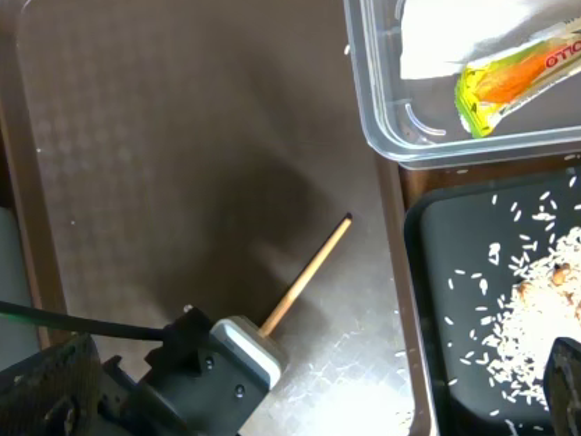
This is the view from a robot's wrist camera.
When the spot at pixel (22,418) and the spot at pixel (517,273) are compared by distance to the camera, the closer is the spot at pixel (22,418).
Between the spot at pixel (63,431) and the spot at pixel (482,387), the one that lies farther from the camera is the spot at pixel (482,387).
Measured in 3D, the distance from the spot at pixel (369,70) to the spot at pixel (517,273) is 16.4 centimeters.
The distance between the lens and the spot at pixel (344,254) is 30.8 centimeters.
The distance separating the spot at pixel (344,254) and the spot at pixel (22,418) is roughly 24.8 centimeters.
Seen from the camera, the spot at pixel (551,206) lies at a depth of 26.7 centimeters.
